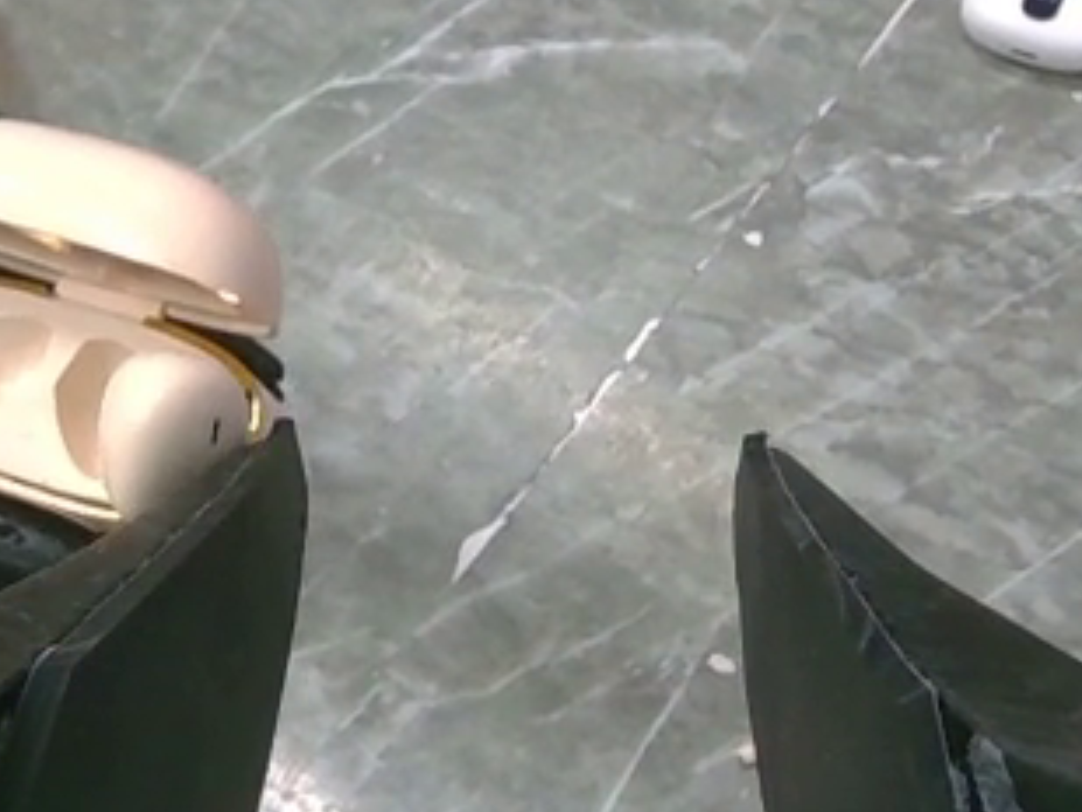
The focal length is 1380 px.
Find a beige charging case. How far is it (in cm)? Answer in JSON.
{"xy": [61, 383], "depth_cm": 15.8}
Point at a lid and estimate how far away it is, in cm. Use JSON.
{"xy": [85, 211], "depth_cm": 14.8}
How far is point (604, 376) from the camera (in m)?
0.463
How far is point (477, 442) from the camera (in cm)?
46.2
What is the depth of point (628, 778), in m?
0.414
